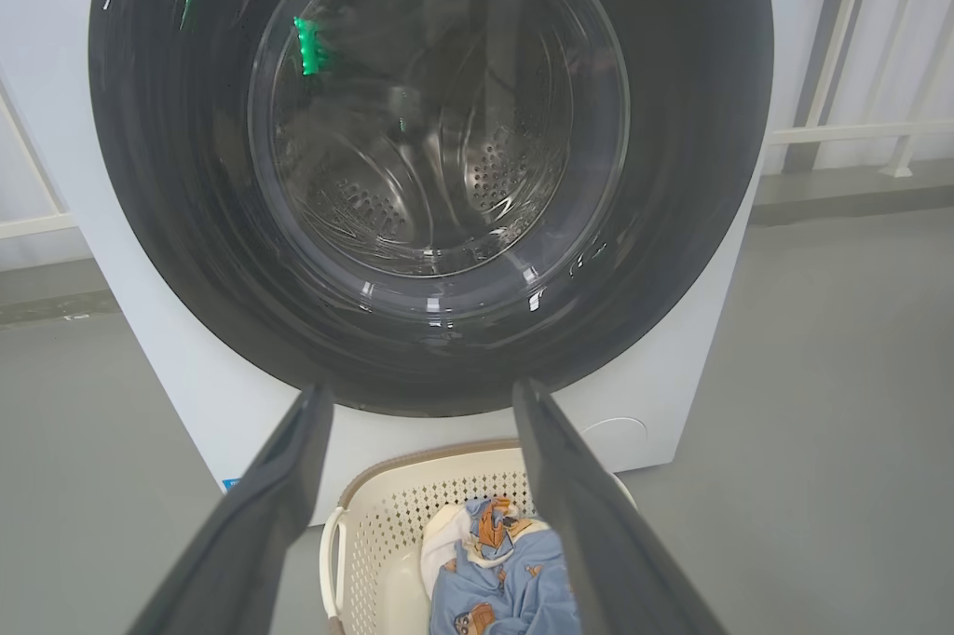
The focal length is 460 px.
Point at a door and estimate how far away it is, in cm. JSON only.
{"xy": [677, 265], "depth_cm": 38.8}
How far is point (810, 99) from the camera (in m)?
1.261
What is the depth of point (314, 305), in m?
0.402
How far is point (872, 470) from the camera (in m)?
0.595
